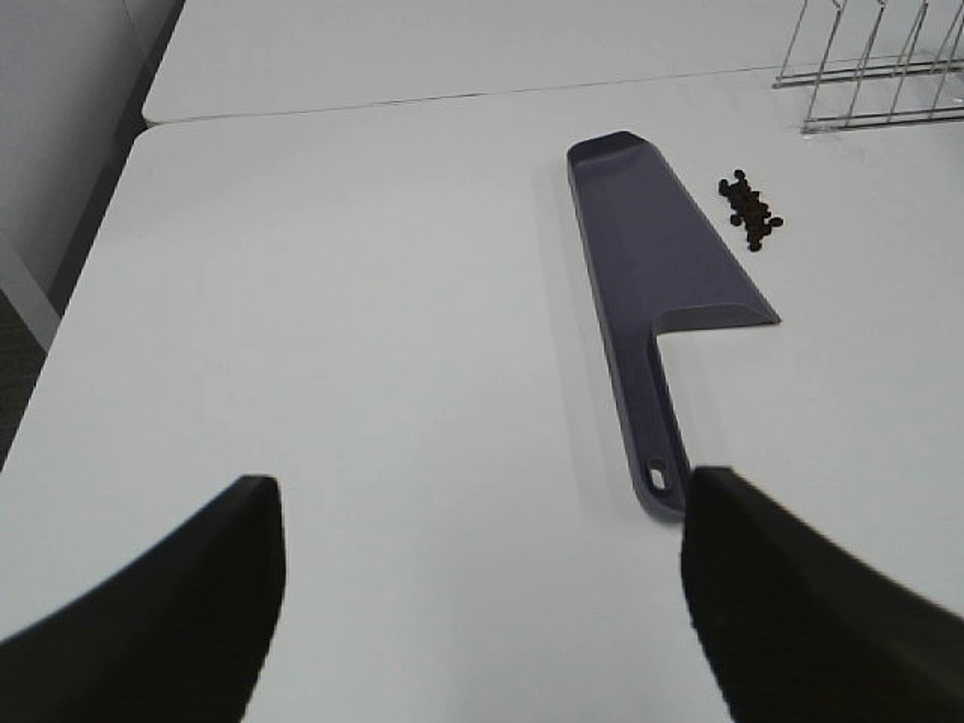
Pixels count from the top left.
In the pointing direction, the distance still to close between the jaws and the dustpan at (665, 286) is 37 centimetres.
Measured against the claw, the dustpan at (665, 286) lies right.
